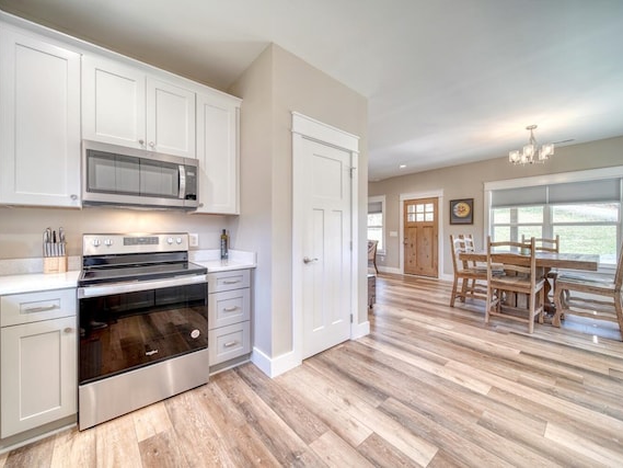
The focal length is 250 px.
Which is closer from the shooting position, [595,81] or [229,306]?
[229,306]

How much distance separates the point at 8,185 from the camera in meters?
1.46

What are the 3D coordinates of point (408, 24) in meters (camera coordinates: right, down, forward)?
(0.71, -1.54, 1.89)

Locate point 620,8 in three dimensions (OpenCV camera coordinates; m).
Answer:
(2.07, -1.52, 1.77)

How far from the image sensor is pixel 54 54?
1575 mm

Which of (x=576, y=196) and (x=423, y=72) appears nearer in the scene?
(x=423, y=72)

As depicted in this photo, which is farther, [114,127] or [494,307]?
[494,307]

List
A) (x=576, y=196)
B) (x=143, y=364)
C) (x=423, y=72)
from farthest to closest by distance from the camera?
(x=576, y=196) → (x=423, y=72) → (x=143, y=364)

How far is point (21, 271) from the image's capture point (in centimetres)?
169

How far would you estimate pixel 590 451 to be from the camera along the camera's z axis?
4.60 ft

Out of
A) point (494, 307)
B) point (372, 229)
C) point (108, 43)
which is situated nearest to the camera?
point (108, 43)

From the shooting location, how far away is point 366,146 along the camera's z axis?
287cm

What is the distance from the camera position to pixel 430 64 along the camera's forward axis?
92.3 inches

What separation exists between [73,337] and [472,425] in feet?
7.98

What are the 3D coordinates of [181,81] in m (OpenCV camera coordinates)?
(-1.07, -1.25, 2.04)

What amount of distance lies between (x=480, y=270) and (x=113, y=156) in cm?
459

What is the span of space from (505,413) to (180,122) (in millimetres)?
3141

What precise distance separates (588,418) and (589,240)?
13.5ft

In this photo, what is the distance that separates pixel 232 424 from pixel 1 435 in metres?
1.17

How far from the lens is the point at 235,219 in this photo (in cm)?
248

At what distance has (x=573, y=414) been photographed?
5.50ft

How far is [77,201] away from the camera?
166cm

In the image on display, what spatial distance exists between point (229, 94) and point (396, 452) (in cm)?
299
